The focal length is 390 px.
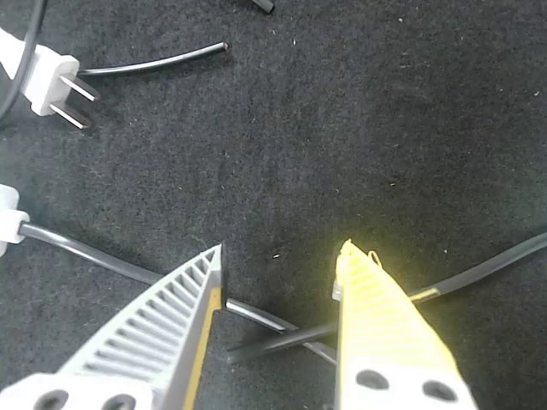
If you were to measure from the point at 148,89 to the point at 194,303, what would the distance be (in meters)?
0.100

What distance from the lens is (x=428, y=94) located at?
0.157 m

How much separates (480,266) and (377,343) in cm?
8.6

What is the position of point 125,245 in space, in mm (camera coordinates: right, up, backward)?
(-57, -16, -151)

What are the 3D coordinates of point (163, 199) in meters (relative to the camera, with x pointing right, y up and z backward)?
(-0.043, 0.002, -0.153)

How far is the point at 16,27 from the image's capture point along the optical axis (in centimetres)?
16.0

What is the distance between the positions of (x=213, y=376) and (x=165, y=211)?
0.065 metres

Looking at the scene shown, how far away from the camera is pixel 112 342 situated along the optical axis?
79mm

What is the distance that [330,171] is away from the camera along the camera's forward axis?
6.07 inches

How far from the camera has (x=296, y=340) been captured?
145mm

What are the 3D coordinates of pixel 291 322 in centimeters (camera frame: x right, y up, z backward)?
(0.7, -4.4, -14.8)

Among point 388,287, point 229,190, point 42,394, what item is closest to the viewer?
point 42,394

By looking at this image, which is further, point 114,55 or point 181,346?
point 114,55

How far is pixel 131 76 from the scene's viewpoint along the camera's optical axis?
15.8 cm

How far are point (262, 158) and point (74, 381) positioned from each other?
0.105 m

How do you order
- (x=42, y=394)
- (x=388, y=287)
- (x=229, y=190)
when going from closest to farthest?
(x=42, y=394) < (x=388, y=287) < (x=229, y=190)

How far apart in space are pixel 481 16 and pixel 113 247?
6.84 inches

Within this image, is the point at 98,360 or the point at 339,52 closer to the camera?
the point at 98,360

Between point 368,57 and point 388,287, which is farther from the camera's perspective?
point 368,57

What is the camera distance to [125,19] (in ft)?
0.525

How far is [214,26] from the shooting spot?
16.0 cm

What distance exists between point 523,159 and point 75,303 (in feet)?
0.596

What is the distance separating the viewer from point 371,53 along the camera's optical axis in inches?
6.25
